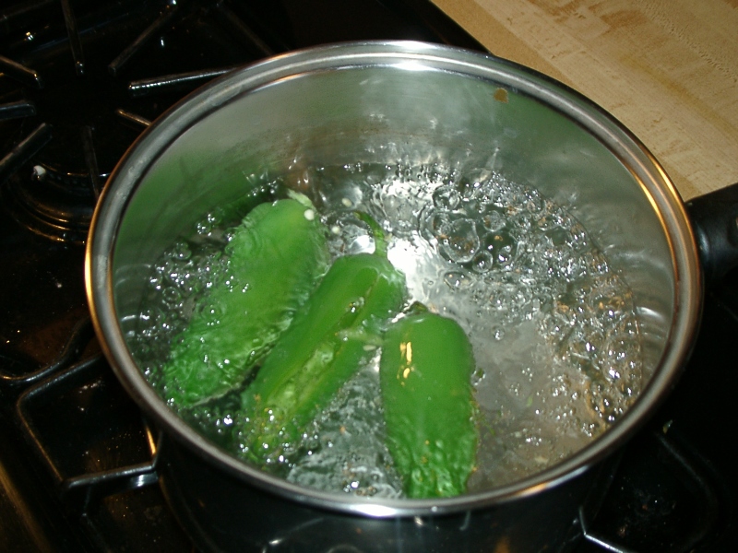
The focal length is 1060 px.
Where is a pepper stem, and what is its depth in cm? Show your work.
Position in the image: (374, 233)
Opposite edges: (363, 211), (386, 256)
Apparent span = √((386 - 363)² + (256 - 211)²) = 51 px
True span ≈ 1.7 cm
Depth = focal length · true span / apparent span = 1060 · 1.7 / 51 = 35.3 cm
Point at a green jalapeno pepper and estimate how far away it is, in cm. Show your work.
Position in the image: (319, 352)
Opposite edges: (247, 459), (386, 251)
Apparent span = √((386 - 247)² + (459 - 251)²) = 250 px
True span ≈ 7.4 cm
Depth = focal length · true span / apparent span = 1060 · 7.4 / 250 = 31.4 cm
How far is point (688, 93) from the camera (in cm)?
36.1
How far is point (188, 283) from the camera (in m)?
0.336
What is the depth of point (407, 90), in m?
0.342
